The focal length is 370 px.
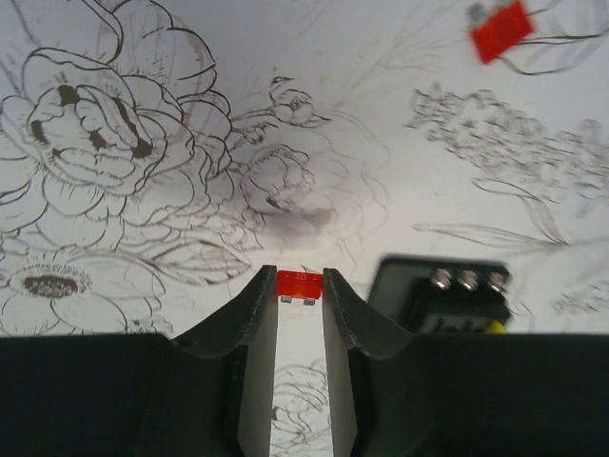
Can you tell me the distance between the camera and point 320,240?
0.567ft

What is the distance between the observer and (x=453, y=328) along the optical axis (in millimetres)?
185

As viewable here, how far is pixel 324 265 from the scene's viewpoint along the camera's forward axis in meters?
0.18

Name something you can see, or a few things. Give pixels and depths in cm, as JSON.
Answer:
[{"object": "loose red fuse", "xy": [500, 29], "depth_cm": 12.7}, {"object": "tiny red fuse", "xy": [299, 286], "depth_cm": 15.1}]

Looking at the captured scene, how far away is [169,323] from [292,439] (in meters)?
0.14

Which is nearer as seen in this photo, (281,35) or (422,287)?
(281,35)

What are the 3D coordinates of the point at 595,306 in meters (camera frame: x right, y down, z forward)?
(0.172, 0.045, 0.218)

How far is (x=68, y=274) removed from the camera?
17.1 cm

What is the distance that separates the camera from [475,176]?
6.36 inches

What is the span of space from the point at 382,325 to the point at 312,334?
0.13 m

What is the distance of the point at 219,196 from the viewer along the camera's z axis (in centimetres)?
15.6

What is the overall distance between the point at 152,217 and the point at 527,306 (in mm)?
206

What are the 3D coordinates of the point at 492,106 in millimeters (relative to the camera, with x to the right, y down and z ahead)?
(73, -48, 144)

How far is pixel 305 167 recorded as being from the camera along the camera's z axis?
5.98 inches

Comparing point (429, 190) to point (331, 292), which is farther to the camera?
point (429, 190)

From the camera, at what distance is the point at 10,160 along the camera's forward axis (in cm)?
13.9

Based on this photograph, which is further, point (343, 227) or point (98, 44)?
point (343, 227)

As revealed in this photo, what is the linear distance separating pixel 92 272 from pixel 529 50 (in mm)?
203
